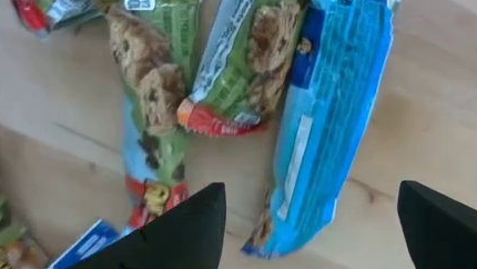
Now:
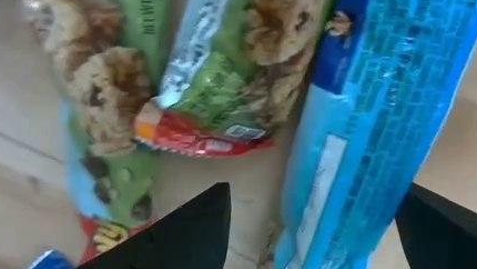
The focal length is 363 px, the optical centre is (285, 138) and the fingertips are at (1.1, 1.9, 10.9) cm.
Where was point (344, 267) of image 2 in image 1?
[318, 206]
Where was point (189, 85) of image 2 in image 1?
[211, 86]
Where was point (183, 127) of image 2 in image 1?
[207, 115]
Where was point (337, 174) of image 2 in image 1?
[308, 140]
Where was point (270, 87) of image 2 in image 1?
[263, 86]
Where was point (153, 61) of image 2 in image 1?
[187, 73]
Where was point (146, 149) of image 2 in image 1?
[182, 131]
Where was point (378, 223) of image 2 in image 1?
[339, 171]
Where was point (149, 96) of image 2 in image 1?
[184, 95]
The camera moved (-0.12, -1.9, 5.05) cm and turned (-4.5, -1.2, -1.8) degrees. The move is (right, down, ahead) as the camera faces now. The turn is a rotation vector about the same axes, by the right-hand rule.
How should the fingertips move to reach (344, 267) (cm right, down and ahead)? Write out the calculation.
Match in image 1: (318, 206)
Lens distortion: small
With the camera's turn undone = (318, 206) rotated by (4.5, 1.2, 1.8) degrees = (324, 178)
Disparity in y = 178 - 267 = -89 px
Pixels from centre = 178 - 138 = 40 px
Depth = (focal length · move down - pixels from centre · move ahead) / disparity = (363 · (-1.9) - 40 · 5.05) / (-89) = (-689.7 - 202) / (-89) = -891.7 / (-89) = 10.0 cm
Right of the camera = (x - centre x) · depth / focal length = (344 - 285) · 10.0 / 363 = 1.6 cm
Down from the camera = (y - centre y) · depth / focal length = (267 - 138) · 10.0 / 363 = 3.6 cm
Offset = (right, down, depth) - fingertips = (1.6, 3.6, 10.0) - (1.1, 1.9, 10.9) = (0.5, 1.7, -0.9) cm
Between the fingers? maybe
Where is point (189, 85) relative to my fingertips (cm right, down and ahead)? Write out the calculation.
Match in image 1: (211, 86)
Lens distortion: small
With the camera's turn undone = (211, 86) rotated by (4.5, 1.2, 1.8) degrees = (220, 55)
Disparity in x = 220 - 189 = 31 px
Pixels from centre = 220 - 285 = -65 px
Depth = (focal length · move right - pixels from centre · move ahead) / disparity = (363 · (-0.12) - (-65) · 5.05) / 31 = (-43.56 - (-328.25)) / 31 = 284.69 / 31 = 9.2 cm
Right of the camera = (x - centre x) · depth / focal length = (189 - 285) · 9.2 / 363 = -2.4 cm
Down from the camera = (y - centre y) · depth / focal length = (85 - 138) · 9.2 / 363 = -1.3 cm
Offset = (right, down, depth) - fingertips = (-2.4, -1.3, 9.2) - (1.1, 1.9, 10.9) = (-3.5, -3.2, -1.7) cm
Between the fingers? no
